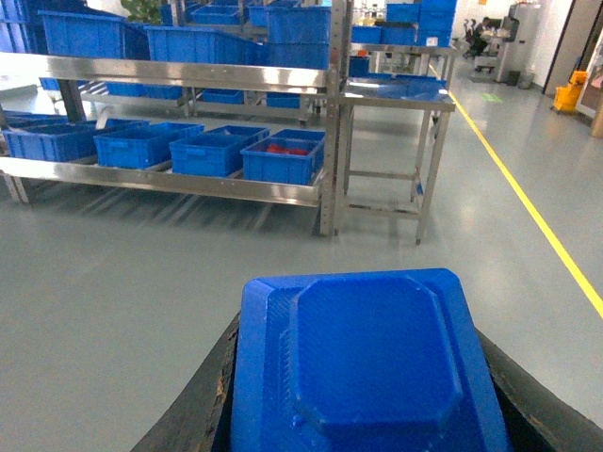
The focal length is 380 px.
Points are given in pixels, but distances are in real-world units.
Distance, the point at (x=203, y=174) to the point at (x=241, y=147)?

0.291 meters

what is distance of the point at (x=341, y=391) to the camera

0.063 meters

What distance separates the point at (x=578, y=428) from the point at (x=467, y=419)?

0.017 meters

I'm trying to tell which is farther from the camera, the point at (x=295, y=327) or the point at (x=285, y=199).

The point at (x=285, y=199)

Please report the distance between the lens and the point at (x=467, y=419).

0.063 meters

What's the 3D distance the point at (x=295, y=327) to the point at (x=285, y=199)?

1.891 meters

